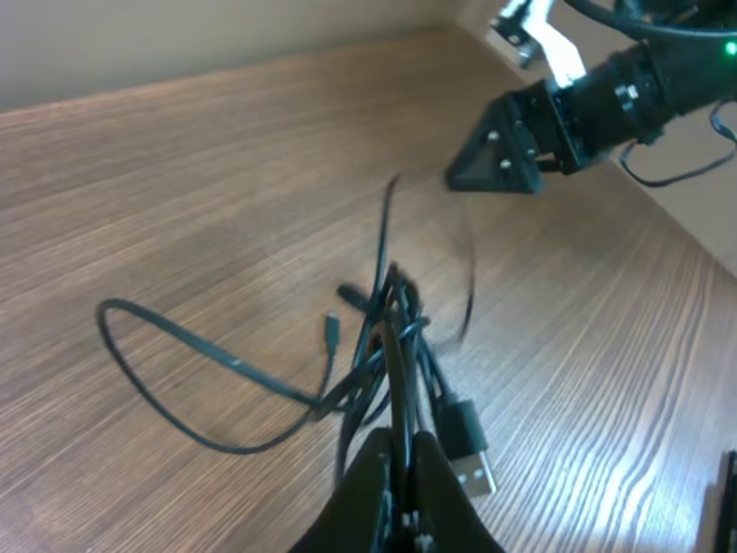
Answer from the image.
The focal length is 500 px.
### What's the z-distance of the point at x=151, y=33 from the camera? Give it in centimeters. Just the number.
50.0

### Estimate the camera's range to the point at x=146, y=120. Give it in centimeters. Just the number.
49.5

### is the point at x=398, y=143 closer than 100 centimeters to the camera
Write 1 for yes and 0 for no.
1

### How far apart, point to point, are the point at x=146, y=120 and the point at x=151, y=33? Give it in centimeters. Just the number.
8.8

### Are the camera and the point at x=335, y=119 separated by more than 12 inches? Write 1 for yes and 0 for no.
1

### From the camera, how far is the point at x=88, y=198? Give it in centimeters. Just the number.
42.3

